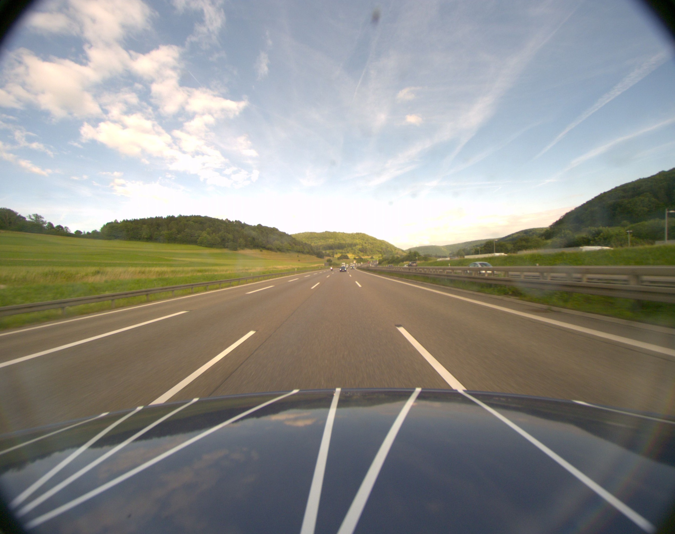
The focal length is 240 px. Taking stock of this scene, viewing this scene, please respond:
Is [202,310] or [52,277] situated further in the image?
[52,277]

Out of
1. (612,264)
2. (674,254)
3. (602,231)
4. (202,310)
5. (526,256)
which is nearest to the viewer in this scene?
(202,310)

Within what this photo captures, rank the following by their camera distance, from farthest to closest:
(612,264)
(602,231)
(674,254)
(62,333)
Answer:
(602,231) > (612,264) > (674,254) > (62,333)

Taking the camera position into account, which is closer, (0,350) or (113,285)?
(0,350)

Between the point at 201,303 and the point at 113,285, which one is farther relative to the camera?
the point at 113,285

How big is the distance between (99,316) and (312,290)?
1043cm

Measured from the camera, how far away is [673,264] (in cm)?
1967

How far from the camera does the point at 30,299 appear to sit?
13004 millimetres

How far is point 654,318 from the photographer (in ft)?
17.2

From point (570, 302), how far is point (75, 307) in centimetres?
1796

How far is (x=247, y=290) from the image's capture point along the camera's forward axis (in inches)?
716

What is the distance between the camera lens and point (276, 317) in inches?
313

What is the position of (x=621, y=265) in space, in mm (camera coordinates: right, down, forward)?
(27519, -403, 23060)

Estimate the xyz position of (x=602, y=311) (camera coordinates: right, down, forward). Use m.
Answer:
(7.51, 1.18, 6.74)

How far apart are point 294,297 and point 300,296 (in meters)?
0.47

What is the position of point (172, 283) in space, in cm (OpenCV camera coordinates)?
(-1681, 134, 2398)

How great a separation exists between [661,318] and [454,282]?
9413mm

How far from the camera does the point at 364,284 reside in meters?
20.0

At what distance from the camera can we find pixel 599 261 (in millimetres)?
25493

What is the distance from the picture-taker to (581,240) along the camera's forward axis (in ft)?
246

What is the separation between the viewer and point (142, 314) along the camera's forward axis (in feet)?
32.1

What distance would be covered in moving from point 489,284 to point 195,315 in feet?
40.3

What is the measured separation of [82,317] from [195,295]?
660cm
